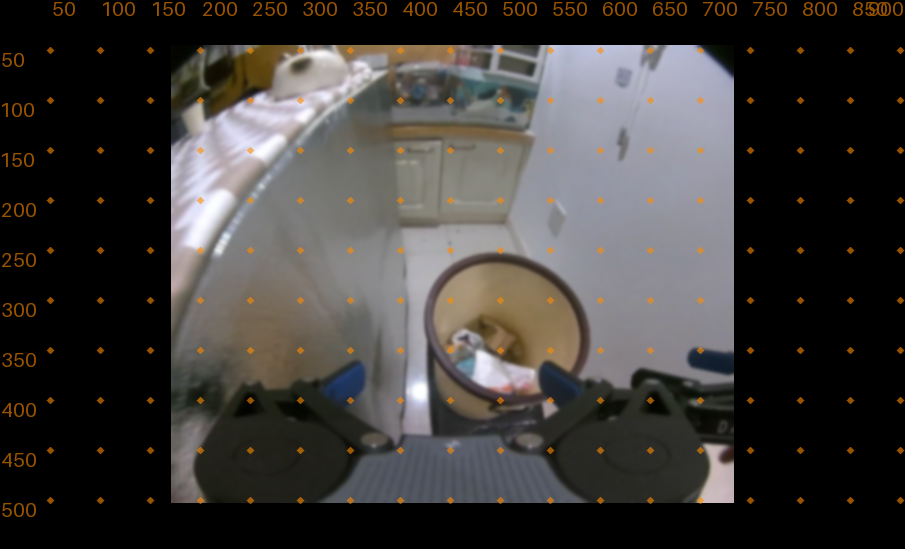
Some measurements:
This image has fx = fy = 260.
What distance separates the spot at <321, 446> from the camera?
Approximately 52 millimetres.
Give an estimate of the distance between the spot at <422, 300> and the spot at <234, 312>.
Approximately 912 millimetres.
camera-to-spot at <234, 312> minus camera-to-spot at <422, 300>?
Approximately -911 millimetres.
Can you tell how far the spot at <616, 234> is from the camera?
Approximately 556 millimetres.
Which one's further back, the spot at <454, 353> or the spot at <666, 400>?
The spot at <454, 353>.
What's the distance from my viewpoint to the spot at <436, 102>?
Approximately 924 millimetres.
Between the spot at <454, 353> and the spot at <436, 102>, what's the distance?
Approximately 1067 millimetres.
